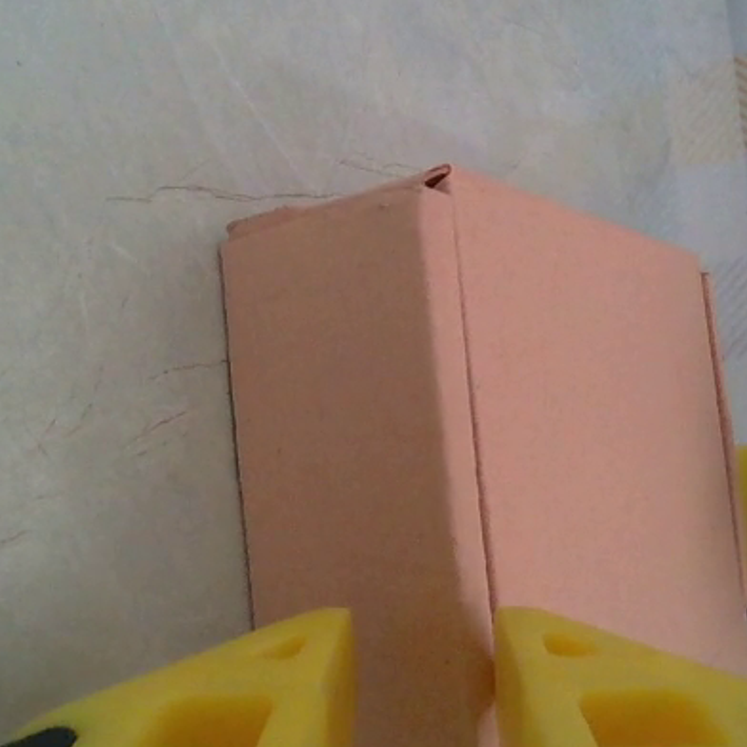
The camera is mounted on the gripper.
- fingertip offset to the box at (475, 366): Right 0.8 cm, up 2.6 cm, forward 2.5 cm
